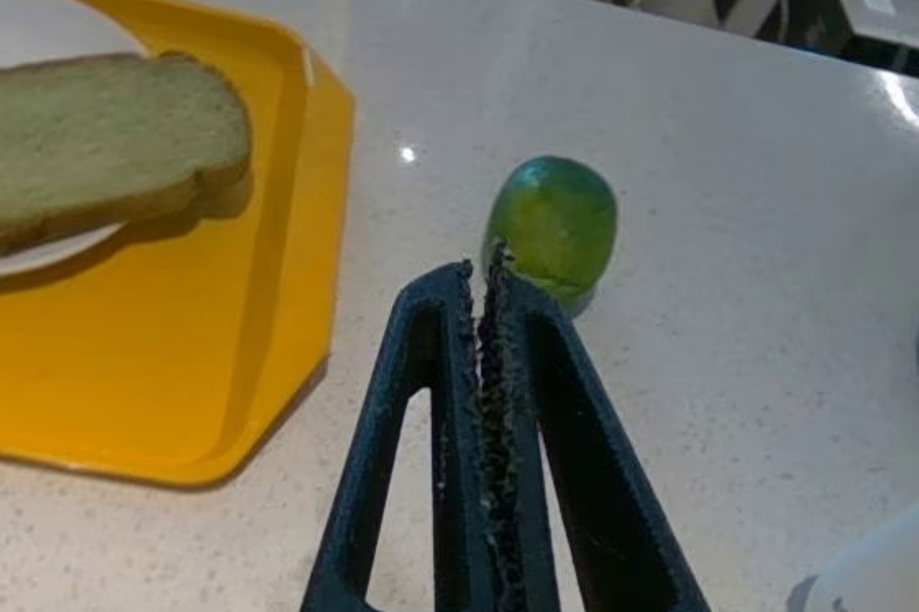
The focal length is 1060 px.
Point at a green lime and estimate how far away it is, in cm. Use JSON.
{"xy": [553, 210], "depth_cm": 49.6}
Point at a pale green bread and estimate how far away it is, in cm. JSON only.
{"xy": [94, 141], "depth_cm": 47.7}
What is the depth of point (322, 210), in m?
0.496
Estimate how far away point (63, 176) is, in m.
0.463
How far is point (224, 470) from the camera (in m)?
0.422
